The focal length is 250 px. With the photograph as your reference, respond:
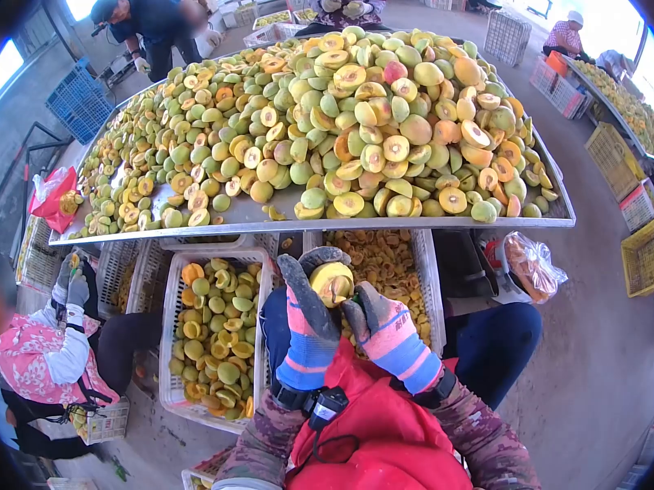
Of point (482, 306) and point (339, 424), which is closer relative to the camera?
point (339, 424)

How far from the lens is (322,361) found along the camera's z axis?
0.895 ft

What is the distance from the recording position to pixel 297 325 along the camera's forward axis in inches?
10.35

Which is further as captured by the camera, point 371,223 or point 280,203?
point 280,203

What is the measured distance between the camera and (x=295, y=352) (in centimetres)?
26.6

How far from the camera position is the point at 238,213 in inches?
24.50

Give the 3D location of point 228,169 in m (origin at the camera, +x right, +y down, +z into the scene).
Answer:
(-0.258, -0.197, 0.602)

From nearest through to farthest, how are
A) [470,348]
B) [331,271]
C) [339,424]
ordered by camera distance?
[331,271] < [339,424] < [470,348]

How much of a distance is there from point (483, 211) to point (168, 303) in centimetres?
89.5

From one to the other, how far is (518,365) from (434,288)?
12.09 inches

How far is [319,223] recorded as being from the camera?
1.691 feet

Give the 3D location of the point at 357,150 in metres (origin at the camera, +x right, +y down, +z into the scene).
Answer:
(0.063, -0.200, 0.505)

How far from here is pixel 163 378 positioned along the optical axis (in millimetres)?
582

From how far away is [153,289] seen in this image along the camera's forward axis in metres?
0.87

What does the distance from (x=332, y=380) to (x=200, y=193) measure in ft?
1.87

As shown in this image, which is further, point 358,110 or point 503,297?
point 503,297

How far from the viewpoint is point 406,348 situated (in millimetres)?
276

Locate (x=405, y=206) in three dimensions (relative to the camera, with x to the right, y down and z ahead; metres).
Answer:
(0.162, -0.080, 0.499)

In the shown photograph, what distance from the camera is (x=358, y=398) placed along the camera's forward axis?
15.96 inches

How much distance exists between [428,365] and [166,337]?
747 mm

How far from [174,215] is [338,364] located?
55.4 centimetres

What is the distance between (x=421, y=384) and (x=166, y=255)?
3.529 feet

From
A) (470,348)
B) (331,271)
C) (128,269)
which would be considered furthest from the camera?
(128,269)
